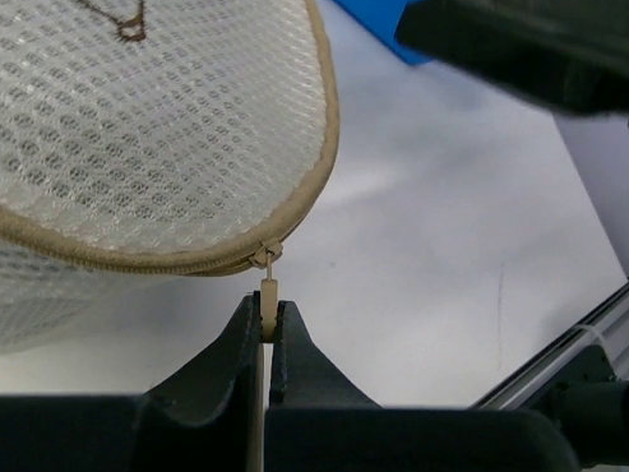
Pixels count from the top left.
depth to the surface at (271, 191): 13.9 cm
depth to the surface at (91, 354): 24.2 cm
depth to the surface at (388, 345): 35.3 cm
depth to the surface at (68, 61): 10.8 cm
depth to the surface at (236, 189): 13.2 cm
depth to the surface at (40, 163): 9.8 cm
